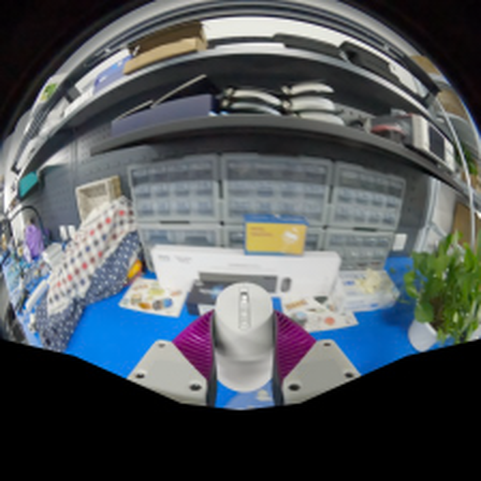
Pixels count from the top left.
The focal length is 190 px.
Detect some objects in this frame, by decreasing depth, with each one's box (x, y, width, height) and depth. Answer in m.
1. clear plastic drawer cabinet: [137, 223, 84, 48]; 0.548 m
2. clear plastic drawer cabinet: [221, 225, 103, 26]; 0.522 m
3. sticker sheet: [120, 277, 67, 41]; 0.517 m
4. clear plastic drawer cabinet: [324, 228, 71, 43]; 0.512 m
5. clear plastic drawer cabinet: [129, 155, 92, 68]; 0.475 m
6. sticker sheet: [281, 296, 78, 37]; 0.456 m
7. clear plastic drawer cabinet: [221, 152, 112, 73]; 0.455 m
8. yellow and blue box: [245, 215, 64, 41]; 0.444 m
9. clear plastic drawer cabinet: [329, 163, 77, 69]; 0.438 m
10. cardboard box: [112, 94, 103, 43]; 0.311 m

